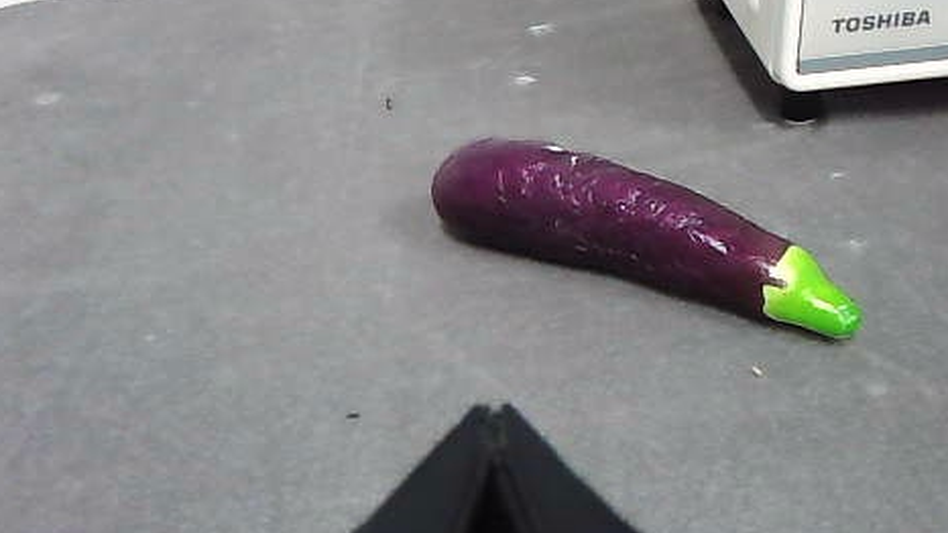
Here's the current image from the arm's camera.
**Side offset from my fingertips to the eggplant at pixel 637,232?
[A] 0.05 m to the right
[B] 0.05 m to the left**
[A]

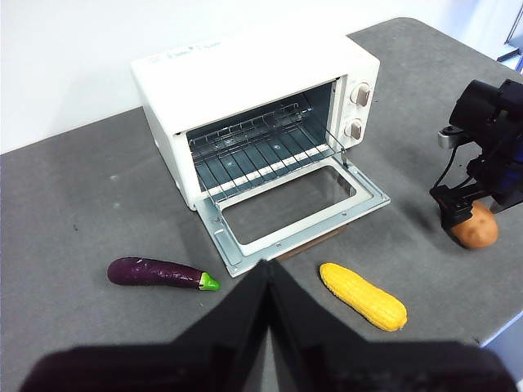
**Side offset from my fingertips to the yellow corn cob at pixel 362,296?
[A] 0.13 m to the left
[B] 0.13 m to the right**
[B]

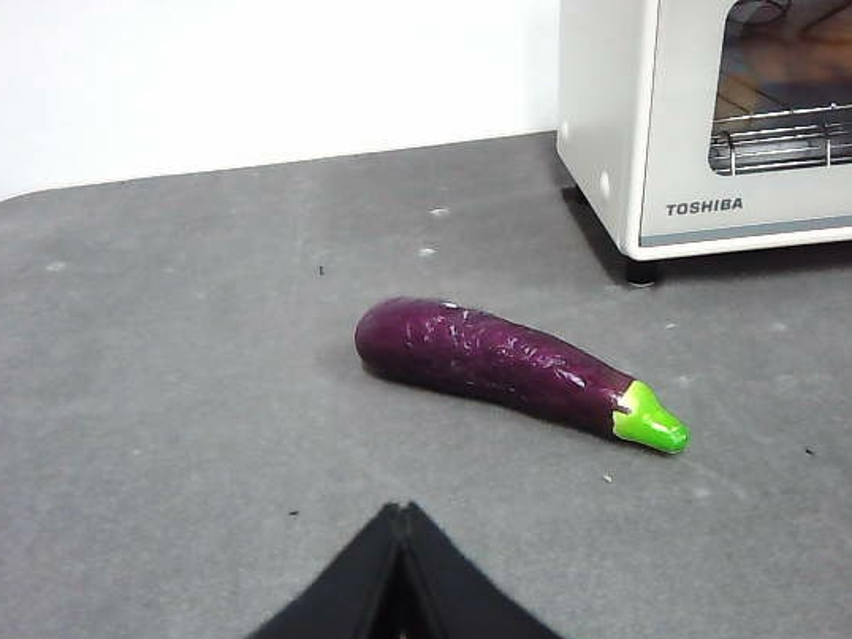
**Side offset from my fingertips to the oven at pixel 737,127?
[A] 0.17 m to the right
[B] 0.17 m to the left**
[A]

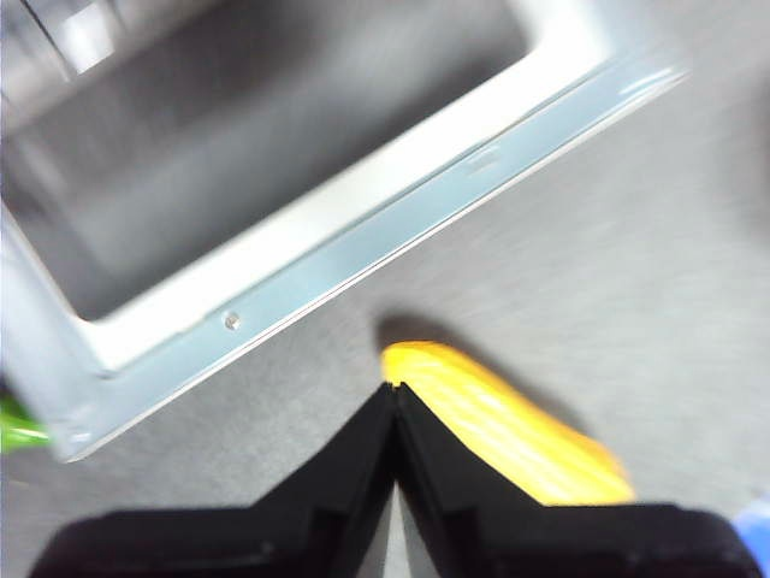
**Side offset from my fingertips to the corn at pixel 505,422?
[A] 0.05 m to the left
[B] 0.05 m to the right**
[B]

